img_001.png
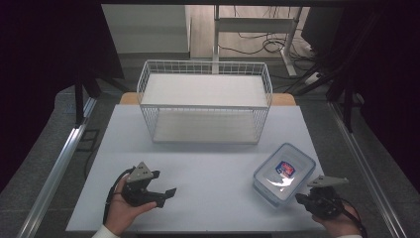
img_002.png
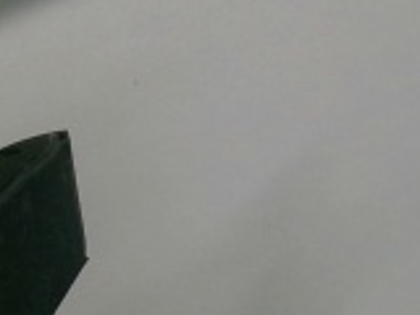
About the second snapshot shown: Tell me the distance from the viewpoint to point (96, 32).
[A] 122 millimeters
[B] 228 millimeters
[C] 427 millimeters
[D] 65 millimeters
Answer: [B] 228 millimeters
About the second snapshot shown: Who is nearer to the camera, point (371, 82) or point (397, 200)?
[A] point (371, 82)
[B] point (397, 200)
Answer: [B] point (397, 200)
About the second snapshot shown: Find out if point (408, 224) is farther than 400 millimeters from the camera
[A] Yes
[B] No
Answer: [B] No
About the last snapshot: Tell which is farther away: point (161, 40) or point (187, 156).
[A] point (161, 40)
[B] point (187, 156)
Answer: [A] point (161, 40)
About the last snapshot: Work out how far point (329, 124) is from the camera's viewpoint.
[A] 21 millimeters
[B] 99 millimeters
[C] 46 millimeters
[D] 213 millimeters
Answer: [D] 213 millimeters
